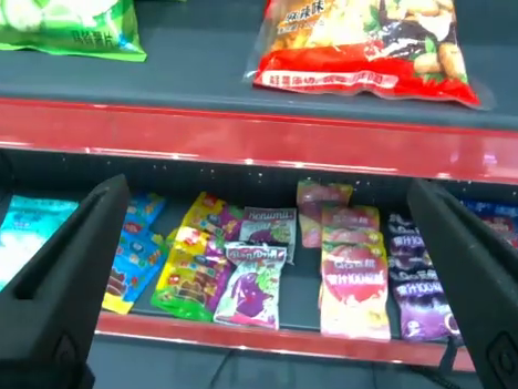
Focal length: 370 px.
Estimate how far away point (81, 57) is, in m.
0.344
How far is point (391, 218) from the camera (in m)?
0.733
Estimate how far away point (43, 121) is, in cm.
29.9
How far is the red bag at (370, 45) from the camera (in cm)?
29.0
